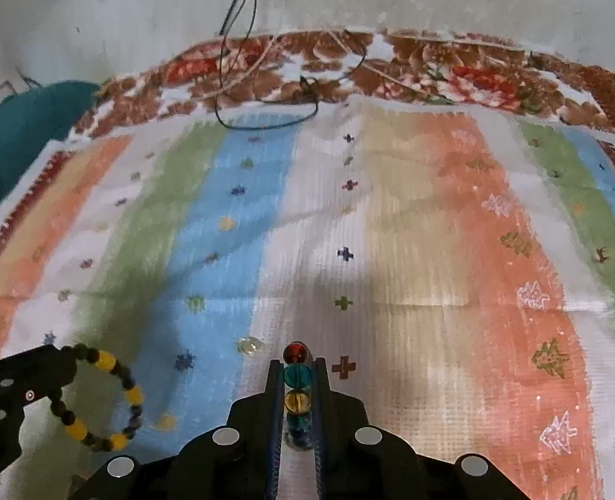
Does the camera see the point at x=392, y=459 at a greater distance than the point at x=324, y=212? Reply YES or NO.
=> NO
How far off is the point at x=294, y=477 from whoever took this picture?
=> 199 millimeters
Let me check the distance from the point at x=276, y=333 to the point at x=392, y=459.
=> 223 millimeters
